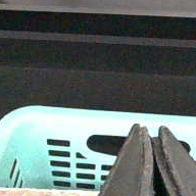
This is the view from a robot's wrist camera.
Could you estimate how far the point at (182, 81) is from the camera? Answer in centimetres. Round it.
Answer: Roughly 78 cm.
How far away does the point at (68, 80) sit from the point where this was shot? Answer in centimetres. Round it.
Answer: The camera is 79 cm from the point at (68, 80).
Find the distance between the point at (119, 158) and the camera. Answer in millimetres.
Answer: Roughly 88 mm from the viewpoint.
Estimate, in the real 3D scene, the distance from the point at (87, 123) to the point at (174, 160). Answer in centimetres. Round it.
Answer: About 35 cm, straight-line.
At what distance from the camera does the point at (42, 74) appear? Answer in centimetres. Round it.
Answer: 80 cm or so.
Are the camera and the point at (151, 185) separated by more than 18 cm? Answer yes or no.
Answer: no
